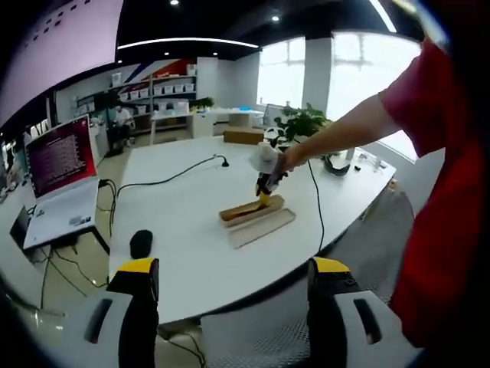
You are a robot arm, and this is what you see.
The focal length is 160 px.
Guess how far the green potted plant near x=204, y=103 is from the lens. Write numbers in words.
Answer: One hundred thirty inches.
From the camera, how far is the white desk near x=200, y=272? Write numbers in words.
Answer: Thirteen inches.
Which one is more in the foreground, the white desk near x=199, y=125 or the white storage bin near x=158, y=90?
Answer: The white desk.
